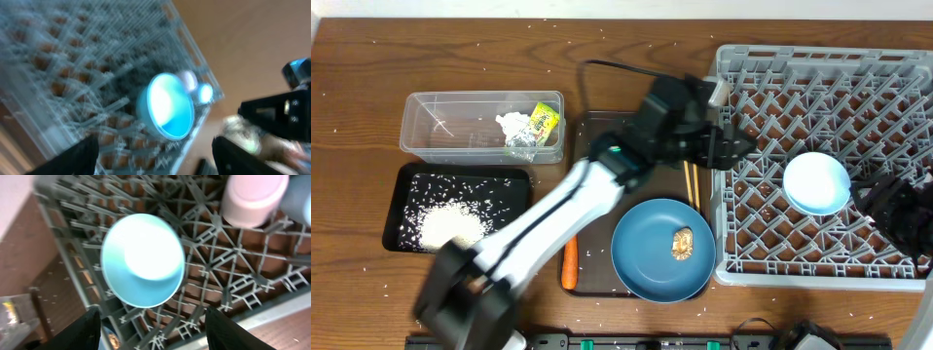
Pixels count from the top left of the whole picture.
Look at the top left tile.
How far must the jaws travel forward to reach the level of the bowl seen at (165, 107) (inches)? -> 8.2 in
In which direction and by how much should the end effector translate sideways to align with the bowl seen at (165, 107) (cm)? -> right: 1.8 cm
